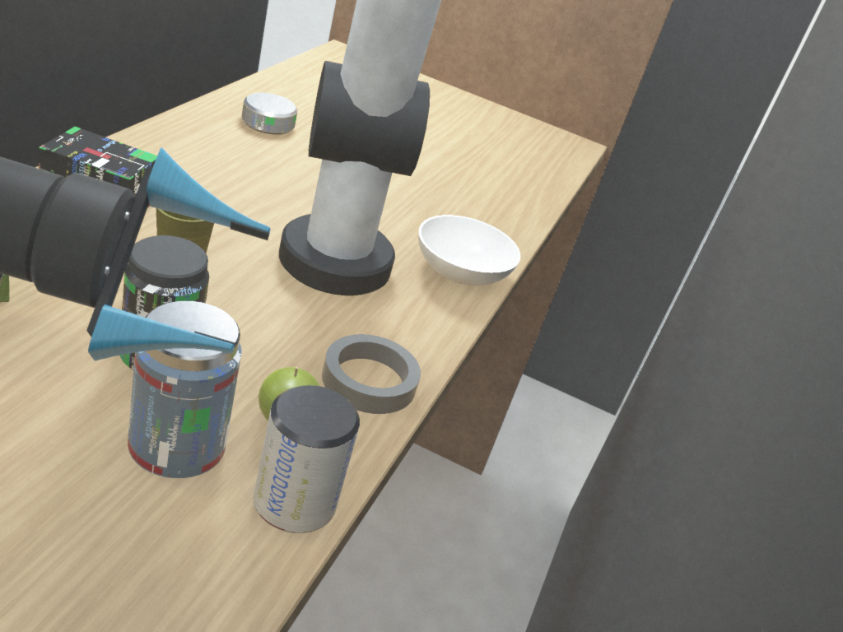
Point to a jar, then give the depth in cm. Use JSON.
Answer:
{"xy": [183, 395], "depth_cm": 71.1}

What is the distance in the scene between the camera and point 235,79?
73.34 inches

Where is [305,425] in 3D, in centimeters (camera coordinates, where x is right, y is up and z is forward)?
(-9.3, -8.8, 70.5)

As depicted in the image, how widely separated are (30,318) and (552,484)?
1591 millimetres

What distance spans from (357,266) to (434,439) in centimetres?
120.8

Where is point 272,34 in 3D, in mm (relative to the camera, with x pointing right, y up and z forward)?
(-751, 1417, 4430)

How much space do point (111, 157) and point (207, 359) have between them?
47.8 centimetres

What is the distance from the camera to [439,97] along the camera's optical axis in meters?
1.697

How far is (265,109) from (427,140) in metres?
0.293

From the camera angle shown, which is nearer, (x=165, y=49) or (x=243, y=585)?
(x=243, y=585)

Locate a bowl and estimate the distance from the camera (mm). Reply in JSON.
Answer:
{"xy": [468, 250], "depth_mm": 1217}

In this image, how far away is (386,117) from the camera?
959 millimetres

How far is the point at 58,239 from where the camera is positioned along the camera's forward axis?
0.472 m

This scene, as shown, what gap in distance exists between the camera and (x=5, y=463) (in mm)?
739

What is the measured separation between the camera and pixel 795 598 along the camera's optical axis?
0.366 meters

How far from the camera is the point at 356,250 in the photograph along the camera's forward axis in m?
1.065

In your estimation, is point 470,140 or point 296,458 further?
point 470,140

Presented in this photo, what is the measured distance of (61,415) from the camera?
31.41 inches

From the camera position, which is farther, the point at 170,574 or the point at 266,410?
the point at 266,410
